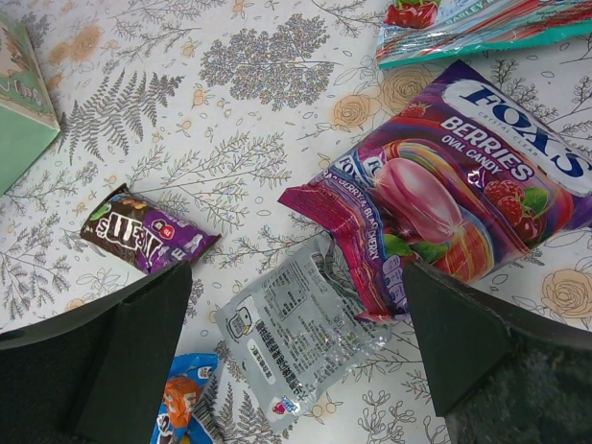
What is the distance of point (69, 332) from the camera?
77mm

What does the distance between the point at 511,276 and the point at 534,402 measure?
0.162 m

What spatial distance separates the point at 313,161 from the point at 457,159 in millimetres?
112

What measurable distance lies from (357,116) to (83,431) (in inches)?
9.58

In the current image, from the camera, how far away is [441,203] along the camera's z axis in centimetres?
18.6

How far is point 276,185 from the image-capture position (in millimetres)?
280

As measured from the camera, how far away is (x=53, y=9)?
46.1cm

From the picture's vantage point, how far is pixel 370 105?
26.8 centimetres

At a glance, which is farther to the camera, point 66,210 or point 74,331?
point 66,210

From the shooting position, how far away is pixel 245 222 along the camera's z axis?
0.923ft

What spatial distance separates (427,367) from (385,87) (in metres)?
0.205

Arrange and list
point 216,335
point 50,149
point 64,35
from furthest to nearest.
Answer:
point 64,35 > point 50,149 > point 216,335

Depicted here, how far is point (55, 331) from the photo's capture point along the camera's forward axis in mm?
78

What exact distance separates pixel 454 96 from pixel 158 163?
241 millimetres

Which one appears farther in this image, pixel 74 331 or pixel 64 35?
pixel 64 35

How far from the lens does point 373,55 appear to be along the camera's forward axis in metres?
0.278

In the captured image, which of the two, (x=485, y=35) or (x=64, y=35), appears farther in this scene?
(x=64, y=35)

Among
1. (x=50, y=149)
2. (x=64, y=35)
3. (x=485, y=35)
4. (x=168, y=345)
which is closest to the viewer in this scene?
(x=168, y=345)

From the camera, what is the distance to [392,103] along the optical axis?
262mm

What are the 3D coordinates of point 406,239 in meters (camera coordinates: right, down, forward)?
(0.059, 0.009, 0.202)

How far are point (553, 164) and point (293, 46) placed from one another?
0.216 m

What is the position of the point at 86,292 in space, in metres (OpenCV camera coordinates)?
(-0.179, 0.061, 0.321)

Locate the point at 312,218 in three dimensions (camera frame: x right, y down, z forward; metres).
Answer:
(0.010, -0.002, 0.238)
